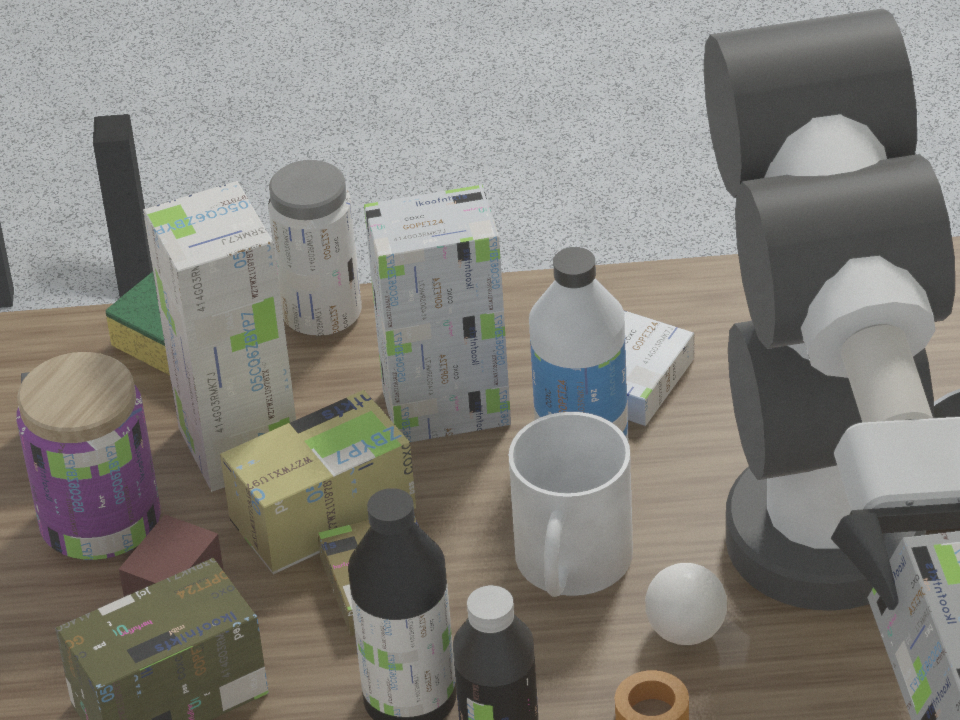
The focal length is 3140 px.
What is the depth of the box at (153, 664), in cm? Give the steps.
Physical span ≈ 14.5 cm
Opposite edges: (71, 701), (257, 618)
Apparent span = √((257 - 71)² + (701 - 618)²) = 204 px
Depth = focal length · physical span / apparent span = 3140 · 14.5 / 204 = 223.2 cm
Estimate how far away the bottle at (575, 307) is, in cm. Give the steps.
Physical span ≈ 12.4 cm
Opposite edges: (574, 247), (579, 411)
Apparent span = √((579 - 574)² + (411 - 247)²) = 164 px
Depth = focal length · physical span / apparent span = 3140 · 12.4 / 164 = 237.4 cm
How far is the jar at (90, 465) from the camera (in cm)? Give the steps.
Physical span ≈ 15.0 cm
Opposite edges: (67, 354), (109, 556)
Apparent span = √((109 - 67)² + (556 - 354)²) = 206 px
Depth = focal length · physical span / apparent span = 3140 · 15.0 / 206 = 228.6 cm
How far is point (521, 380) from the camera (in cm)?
239.0
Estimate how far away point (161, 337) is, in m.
2.393
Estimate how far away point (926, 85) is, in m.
4.095
